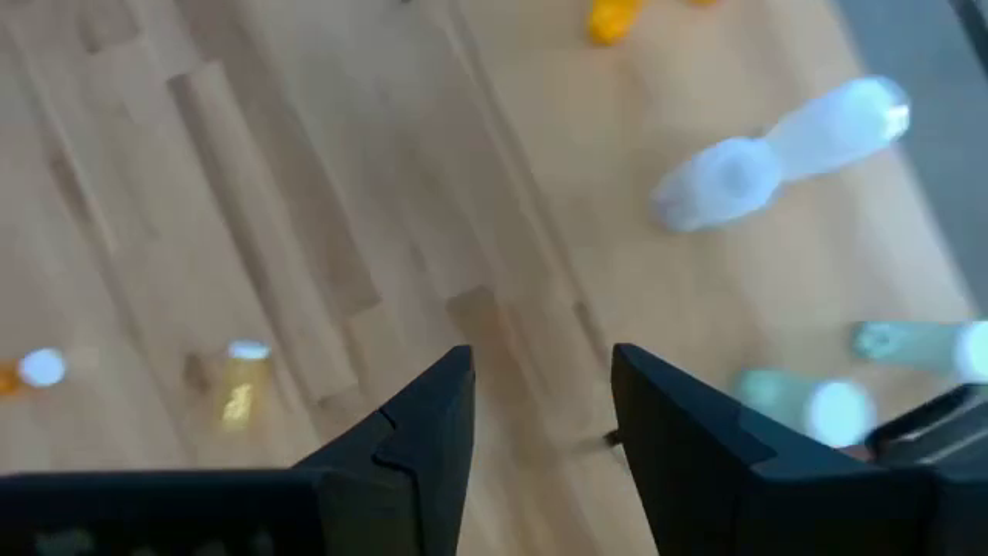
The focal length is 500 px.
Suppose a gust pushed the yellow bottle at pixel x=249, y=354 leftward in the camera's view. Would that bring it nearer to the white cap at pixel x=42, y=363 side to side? Yes
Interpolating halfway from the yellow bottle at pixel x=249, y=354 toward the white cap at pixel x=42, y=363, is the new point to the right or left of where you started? Left
